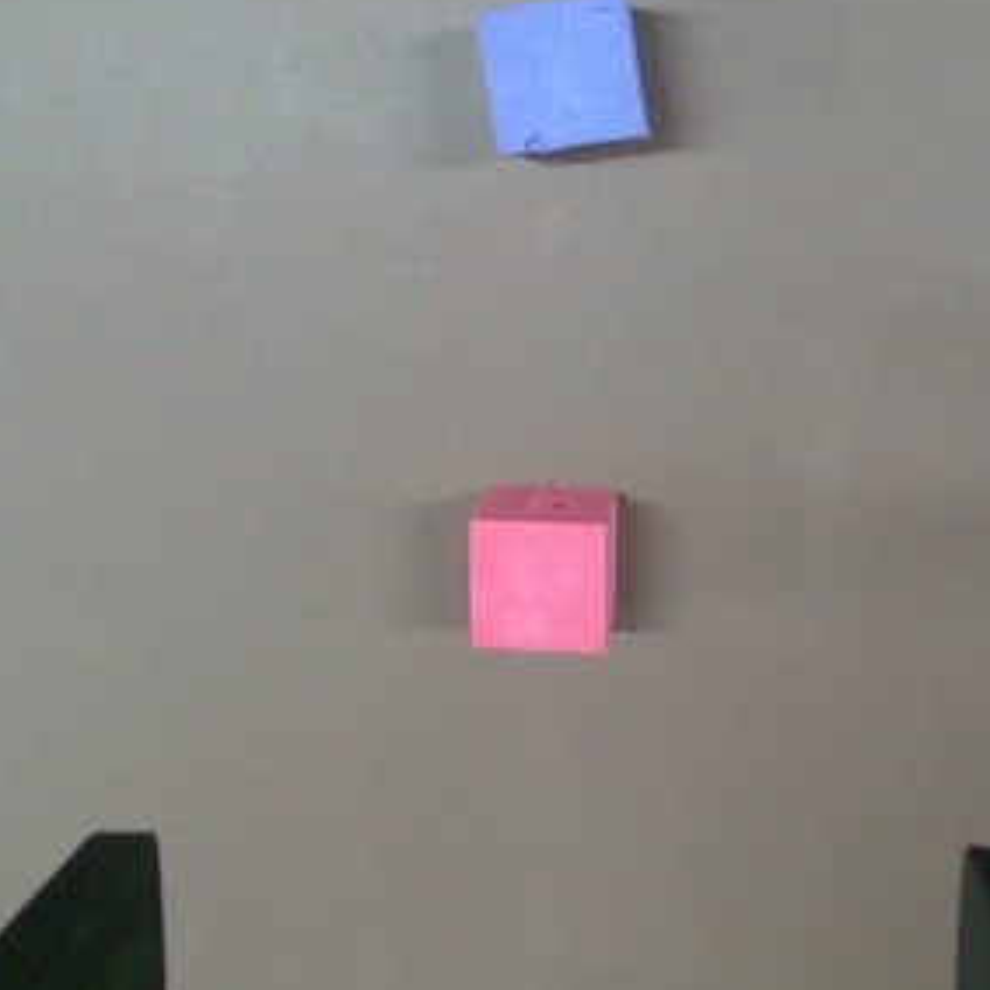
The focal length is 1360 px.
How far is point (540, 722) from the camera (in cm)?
66.7
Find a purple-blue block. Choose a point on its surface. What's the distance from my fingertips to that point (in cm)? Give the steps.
Where the fingertips would meet: at (562, 923), depth ≈ 16.4 cm
Purple-blue block: at (561, 71), depth ≈ 55.3 cm
Ahead = object depth - fingertip depth = 55.3 - 16.4 = 38.9 cm
Right of the fingertips ≈ -2.5 cm
Down from the fingertips ≈ -20.0 cm
Total distance = √(ahead² + right² + down²) = √(38.9² + (-2.5)² + (-20.0)²) = 43.8 cm
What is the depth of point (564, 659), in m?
0.661
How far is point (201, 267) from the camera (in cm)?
63.5
